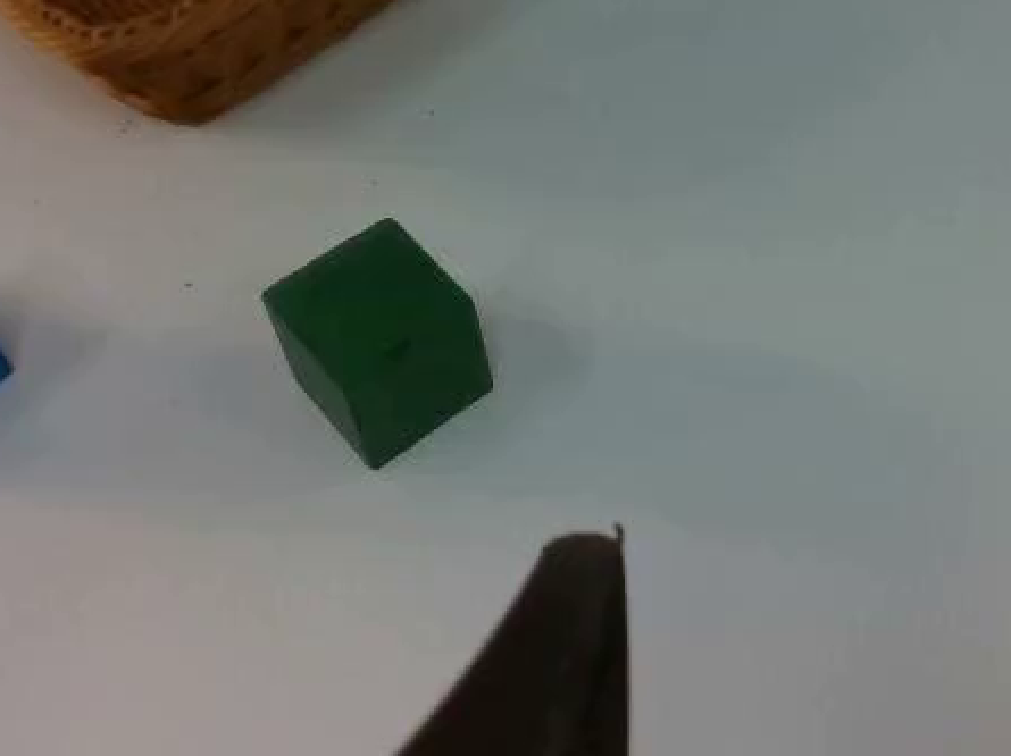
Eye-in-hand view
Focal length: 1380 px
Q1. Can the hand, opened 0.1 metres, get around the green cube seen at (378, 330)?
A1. Yes

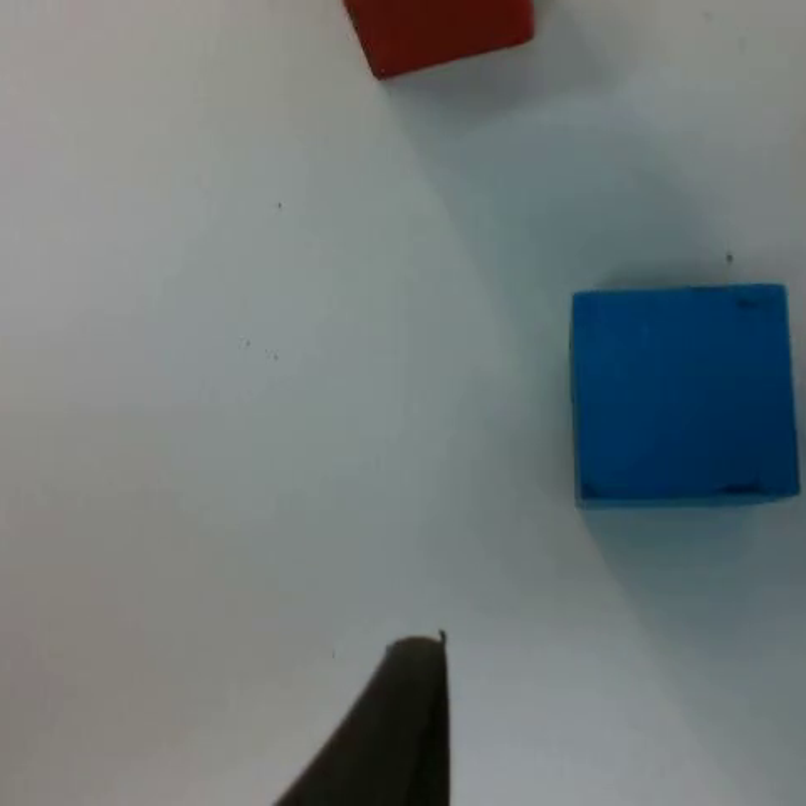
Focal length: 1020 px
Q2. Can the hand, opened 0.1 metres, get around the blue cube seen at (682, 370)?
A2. Yes

